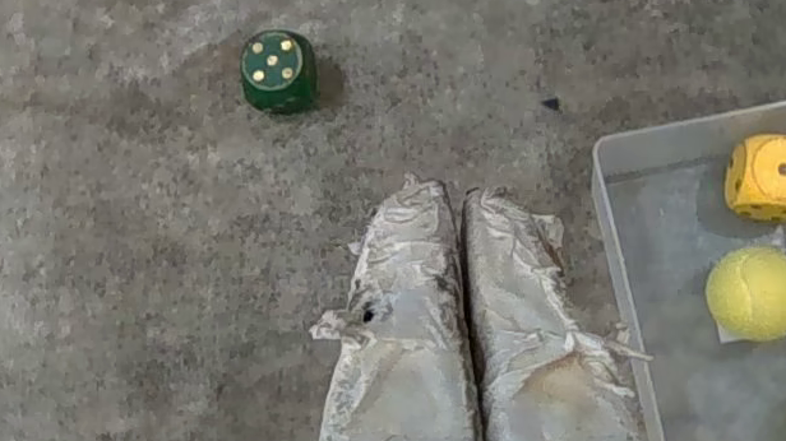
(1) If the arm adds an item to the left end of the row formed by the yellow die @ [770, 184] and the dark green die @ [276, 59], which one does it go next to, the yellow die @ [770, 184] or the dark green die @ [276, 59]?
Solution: the dark green die
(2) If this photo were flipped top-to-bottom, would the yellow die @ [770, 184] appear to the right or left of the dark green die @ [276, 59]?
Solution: right
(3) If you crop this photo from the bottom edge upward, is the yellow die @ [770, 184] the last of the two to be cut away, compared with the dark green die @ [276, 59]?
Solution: no
